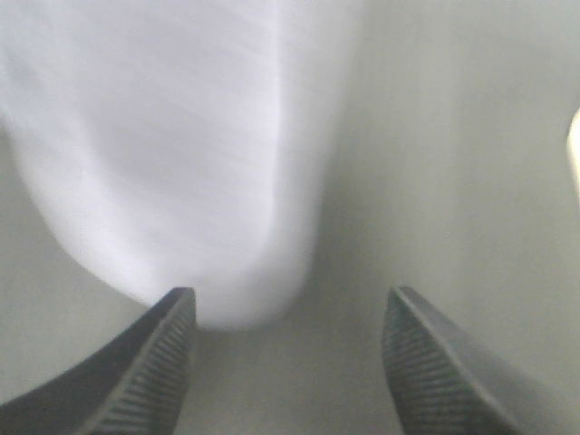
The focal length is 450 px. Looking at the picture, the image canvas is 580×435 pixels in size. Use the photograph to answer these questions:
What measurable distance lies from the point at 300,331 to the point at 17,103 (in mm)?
158

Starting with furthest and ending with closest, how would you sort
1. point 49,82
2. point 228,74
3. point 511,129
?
point 511,129 > point 228,74 > point 49,82

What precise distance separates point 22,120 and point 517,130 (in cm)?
26.8

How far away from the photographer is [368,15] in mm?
287

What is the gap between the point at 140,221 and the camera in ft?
0.639

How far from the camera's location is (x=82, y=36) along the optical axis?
224mm

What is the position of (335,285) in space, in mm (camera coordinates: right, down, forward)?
(21, 38, 206)

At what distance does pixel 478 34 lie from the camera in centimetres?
30.9

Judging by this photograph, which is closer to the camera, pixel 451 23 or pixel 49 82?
pixel 49 82

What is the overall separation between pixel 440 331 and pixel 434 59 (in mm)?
230

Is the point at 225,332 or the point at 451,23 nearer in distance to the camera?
the point at 225,332

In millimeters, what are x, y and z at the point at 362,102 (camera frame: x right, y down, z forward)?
(41, -56, 256)

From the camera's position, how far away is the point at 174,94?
0.225m

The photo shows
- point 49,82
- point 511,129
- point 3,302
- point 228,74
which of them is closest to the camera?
point 3,302

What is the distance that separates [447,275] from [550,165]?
11.1cm

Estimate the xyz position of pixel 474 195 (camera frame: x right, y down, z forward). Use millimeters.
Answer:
(101, -4, 250)

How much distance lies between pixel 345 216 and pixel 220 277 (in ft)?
0.226

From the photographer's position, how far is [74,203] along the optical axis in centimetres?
19.1

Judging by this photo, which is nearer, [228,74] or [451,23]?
[228,74]

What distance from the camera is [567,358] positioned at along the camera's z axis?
223mm

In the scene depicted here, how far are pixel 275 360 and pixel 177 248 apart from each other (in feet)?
0.203

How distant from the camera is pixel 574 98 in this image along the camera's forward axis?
0.309m

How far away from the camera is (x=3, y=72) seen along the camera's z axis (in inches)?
8.09
